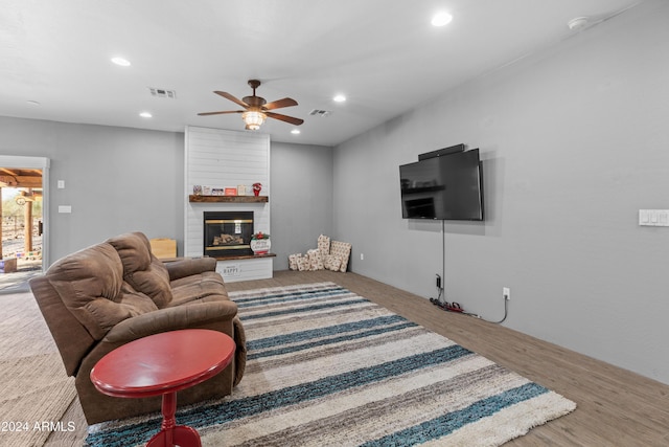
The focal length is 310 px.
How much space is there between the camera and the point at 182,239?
19.0 ft

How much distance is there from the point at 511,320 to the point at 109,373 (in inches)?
135

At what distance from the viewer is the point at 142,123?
5.19 metres

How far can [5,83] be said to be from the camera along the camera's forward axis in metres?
3.64

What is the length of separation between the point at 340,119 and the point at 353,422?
14.4ft

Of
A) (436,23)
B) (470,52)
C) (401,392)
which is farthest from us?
(470,52)

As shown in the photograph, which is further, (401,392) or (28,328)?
(28,328)

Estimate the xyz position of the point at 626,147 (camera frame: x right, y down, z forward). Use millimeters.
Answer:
(2259, -590, 2373)

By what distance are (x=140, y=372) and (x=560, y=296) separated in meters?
3.25

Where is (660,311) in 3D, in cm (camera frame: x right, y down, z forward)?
(235, 63, 221)

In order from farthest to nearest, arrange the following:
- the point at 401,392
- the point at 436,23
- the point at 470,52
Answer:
the point at 470,52
the point at 436,23
the point at 401,392

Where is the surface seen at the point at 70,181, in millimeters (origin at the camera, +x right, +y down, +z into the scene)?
(-4435, -703, 5156)

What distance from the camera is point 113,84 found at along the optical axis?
368 cm

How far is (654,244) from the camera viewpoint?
2.24 meters

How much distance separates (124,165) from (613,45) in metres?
6.65

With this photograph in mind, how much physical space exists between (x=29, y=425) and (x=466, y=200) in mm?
3987

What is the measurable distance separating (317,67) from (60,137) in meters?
4.74

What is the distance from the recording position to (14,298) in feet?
14.3

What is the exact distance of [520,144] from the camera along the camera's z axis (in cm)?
312

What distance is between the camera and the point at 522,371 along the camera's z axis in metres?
2.37

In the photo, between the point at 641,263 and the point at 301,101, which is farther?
the point at 301,101

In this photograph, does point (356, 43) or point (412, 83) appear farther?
point (412, 83)

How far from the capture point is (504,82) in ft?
10.7
